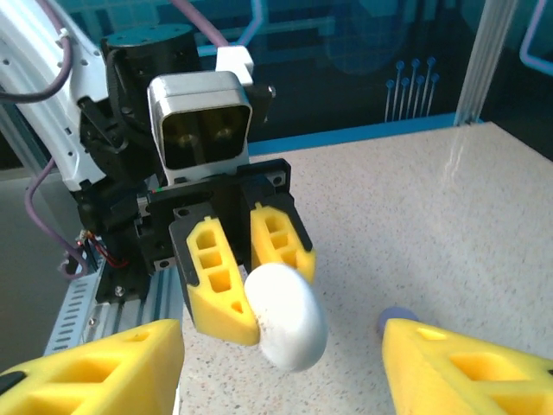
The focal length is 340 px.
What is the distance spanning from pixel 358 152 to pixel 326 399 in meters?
0.510

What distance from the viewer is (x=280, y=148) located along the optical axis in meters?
0.779

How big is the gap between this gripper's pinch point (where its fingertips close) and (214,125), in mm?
103

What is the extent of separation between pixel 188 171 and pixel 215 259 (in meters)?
0.063

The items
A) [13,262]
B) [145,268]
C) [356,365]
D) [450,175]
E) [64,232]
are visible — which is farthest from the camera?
[450,175]

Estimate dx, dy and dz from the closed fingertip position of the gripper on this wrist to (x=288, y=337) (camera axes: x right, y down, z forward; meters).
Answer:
(0.003, 0.017, 0.045)

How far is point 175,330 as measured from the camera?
0.087 meters

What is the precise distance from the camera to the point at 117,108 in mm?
244

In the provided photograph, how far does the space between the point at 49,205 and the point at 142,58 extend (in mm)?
563

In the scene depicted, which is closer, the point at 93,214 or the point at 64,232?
the point at 93,214

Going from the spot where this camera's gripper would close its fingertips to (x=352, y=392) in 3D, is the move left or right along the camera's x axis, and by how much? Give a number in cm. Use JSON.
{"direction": "right", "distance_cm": 7.8}

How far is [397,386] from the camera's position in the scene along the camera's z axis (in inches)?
3.32

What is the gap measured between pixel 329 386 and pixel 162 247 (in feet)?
0.870

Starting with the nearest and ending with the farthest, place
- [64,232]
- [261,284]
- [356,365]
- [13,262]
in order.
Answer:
[261,284] < [356,365] < [13,262] < [64,232]

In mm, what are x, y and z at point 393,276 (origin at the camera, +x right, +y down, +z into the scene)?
(162, 91, 471)

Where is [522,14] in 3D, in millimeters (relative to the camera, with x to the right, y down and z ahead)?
(494, -397, 677)

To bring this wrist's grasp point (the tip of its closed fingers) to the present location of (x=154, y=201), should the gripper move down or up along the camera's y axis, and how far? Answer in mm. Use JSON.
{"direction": "up", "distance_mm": 40}

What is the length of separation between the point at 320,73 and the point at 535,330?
0.600 meters

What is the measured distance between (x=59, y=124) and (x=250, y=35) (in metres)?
0.429

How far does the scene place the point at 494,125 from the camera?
777 millimetres

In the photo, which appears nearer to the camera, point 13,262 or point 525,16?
point 13,262

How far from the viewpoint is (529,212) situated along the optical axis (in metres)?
0.550

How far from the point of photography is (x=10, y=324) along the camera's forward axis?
0.453 metres

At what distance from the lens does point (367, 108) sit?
0.814 metres

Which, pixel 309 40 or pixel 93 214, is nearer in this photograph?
pixel 93 214

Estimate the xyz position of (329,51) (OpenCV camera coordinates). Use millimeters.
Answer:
(110, -339, 716)

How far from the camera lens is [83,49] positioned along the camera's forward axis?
296 millimetres
